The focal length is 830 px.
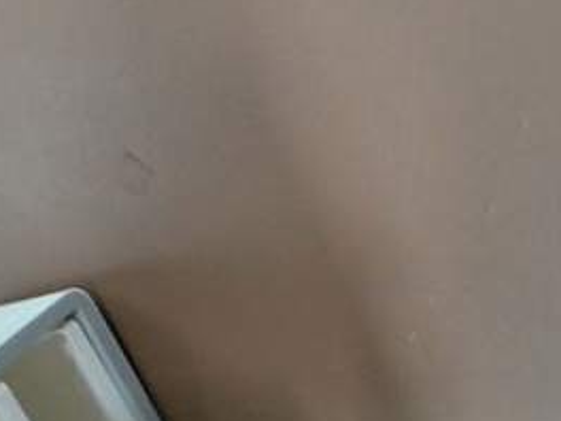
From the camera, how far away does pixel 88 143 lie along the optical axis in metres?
0.472

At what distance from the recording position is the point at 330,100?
374 mm

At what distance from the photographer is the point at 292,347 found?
0.457 metres

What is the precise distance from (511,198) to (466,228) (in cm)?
2.6

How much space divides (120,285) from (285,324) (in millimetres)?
121

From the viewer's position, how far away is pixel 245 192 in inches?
16.74

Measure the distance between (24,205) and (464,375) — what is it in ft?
0.973

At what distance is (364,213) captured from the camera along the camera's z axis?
392mm

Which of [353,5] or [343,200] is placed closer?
[353,5]

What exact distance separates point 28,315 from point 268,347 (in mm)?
151

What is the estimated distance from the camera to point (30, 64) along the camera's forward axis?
1.536ft

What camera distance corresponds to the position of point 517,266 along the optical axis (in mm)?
362

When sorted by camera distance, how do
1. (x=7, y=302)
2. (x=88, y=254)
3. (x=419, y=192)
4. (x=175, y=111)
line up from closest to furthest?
(x=419, y=192)
(x=175, y=111)
(x=88, y=254)
(x=7, y=302)

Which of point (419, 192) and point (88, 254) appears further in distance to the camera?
point (88, 254)

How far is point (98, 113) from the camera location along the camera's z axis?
456 mm

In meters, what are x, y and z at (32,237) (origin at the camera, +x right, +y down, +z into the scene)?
(-0.165, 0.018, 0.540)

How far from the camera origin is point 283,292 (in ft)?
1.452

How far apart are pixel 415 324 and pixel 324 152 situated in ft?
0.313

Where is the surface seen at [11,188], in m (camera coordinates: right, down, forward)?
(-0.176, -0.015, 0.530)

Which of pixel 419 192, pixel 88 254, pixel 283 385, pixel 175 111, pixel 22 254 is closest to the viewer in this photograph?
pixel 419 192

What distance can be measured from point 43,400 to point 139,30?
10.35 inches

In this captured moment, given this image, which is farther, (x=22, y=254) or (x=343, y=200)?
(x=22, y=254)

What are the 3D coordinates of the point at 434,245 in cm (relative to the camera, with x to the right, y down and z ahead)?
(7.0, 1.6, 38.0)
